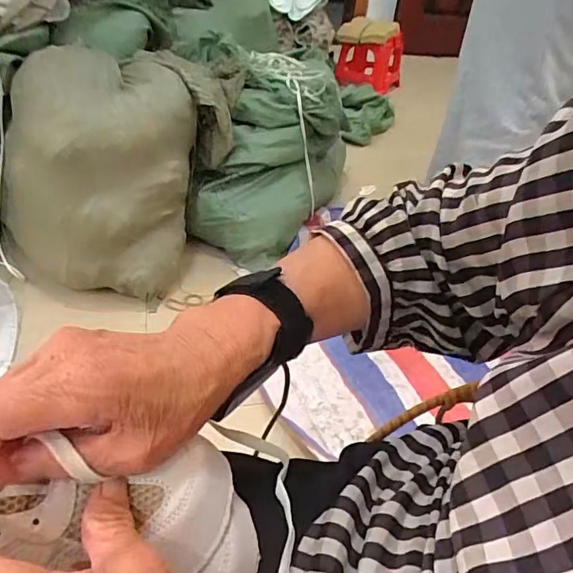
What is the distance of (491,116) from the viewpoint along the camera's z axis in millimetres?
930

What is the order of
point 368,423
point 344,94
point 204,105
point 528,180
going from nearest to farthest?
point 528,180 < point 368,423 < point 204,105 < point 344,94

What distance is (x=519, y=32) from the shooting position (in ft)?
2.926

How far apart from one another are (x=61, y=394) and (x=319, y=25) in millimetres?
1967

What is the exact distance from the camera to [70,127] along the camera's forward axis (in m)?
0.894

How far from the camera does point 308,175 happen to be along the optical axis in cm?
124.4

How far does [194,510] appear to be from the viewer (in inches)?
9.07

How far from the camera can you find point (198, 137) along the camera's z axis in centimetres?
109.0

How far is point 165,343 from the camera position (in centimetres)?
24.2

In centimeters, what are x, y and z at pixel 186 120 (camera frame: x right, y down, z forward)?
(-21.4, -35.5, 103.2)

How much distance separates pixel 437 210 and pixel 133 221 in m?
0.789

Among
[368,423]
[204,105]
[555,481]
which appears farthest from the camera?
[204,105]

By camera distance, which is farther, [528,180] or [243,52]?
[243,52]

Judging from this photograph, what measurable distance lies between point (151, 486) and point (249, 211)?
3.322 ft

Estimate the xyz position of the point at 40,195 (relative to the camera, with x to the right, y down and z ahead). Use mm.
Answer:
(-509, -187, 984)

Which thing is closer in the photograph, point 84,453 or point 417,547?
point 84,453

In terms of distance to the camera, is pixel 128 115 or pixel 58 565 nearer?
pixel 58 565

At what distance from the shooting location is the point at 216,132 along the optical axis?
1.113m

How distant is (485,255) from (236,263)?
944 mm

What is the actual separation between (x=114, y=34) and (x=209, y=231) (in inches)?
19.77

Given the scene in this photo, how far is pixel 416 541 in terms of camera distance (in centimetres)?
25.3

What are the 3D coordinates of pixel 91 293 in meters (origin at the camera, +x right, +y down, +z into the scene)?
(-0.435, 0.016, 1.059)

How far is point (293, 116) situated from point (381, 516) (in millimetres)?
1007
